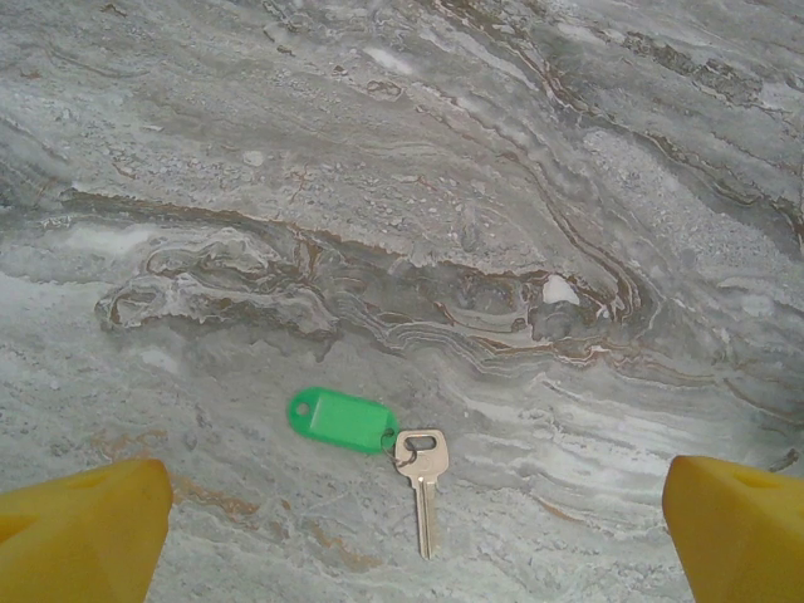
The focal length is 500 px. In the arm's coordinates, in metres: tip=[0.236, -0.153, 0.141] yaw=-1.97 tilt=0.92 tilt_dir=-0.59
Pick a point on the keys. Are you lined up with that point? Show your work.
Keys: pixel (423, 484)
Going straight down, the gripper lands at: (340, 515)
Gap right in the picture ≈ 0.035 m
Gap up in the picture ≈ 0.013 m
Picture right, in the arm's axes = (cos(yaw), sin(yaw)) = (cos(-1.97), sin(-1.97)) = (-0.389, -0.921)
Picture up, in the arm's axes = (-sin(yaw), cos(yaw)) = (0.921, -0.389)
Move = gap right × picture right + gap up × picture up = 0.035 × (-0.389, -0.921) + 0.013 × (0.921, -0.389) = (-0.002, -0.037) m
Goal = tip + move = (0.236, -0.153) + (-0.002, -0.037) = (0.234, -0.190) m
Distance to move = √((-0.002)² + (-0.037)²) = 0.037 m
Lined up (within 0.02 m)? 0.037 ≥ 0.02, so no
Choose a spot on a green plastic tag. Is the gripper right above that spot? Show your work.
Green plastic tag: pixel (342, 418)
Going straight down, the gripper lands at: (340, 515)
Gap right in the picture ≈ -0.002 m
Gap up in the picture ≈ 0.038 m
Picture right, in the arm's axes = (cos(yaw), sin(yaw)) = (cos(-1.97), sin(-1.97)) = (-0.389, -0.921)
Picture up, in the arm's axes = (-sin(yaw), cos(yaw)) = (0.921, -0.389)
Move = gap right × picture right + gap up × picture up = -0.002 × (-0.389, -0.921) + 0.038 × (0.921, -0.389) = (0.036, -0.013) m
Goal = tip + move = (0.236, -0.153) + (0.036, -0.013) = (0.272, -0.166) m
Distance to move = √(0.036² + (-0.013)²) = 0.038 m
Lined up (within 0.02 m)? 0.038 ≥ 0.02, so no
